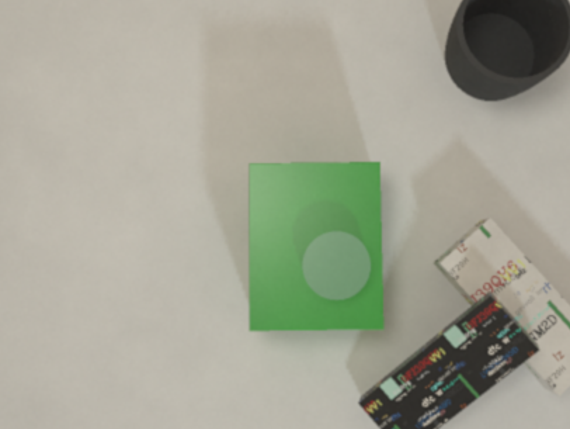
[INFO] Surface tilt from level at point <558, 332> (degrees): 0
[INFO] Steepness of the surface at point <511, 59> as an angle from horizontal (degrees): 0
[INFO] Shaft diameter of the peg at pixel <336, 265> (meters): 0.046
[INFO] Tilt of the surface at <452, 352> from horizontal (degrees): 16
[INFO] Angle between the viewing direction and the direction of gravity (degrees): 5
